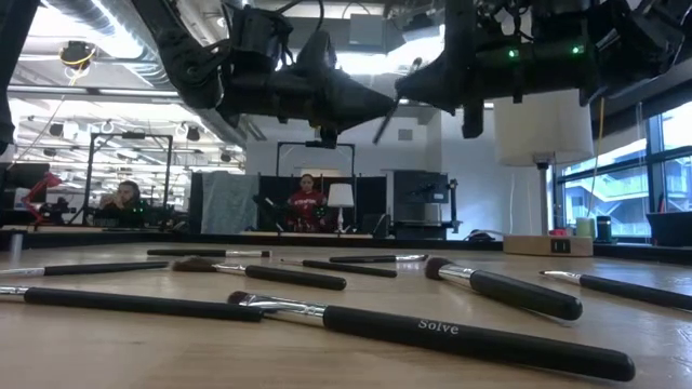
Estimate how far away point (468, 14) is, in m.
0.338
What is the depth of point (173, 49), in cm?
41.4
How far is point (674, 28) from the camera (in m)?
0.355
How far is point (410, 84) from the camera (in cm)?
43.2
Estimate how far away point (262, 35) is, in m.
0.443
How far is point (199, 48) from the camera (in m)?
0.421
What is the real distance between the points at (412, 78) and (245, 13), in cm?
22.8
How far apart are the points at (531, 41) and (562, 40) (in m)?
0.029
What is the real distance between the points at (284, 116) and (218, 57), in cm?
10.1
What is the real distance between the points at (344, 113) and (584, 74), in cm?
25.4
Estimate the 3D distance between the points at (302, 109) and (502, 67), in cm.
23.1
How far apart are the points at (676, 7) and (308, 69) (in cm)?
38.9
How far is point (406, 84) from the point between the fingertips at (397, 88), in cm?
2.0
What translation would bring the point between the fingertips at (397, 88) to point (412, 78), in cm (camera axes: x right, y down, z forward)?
1.6, -0.6, -2.1
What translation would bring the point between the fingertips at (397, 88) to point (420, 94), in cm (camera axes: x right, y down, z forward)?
2.7, 1.1, -1.1
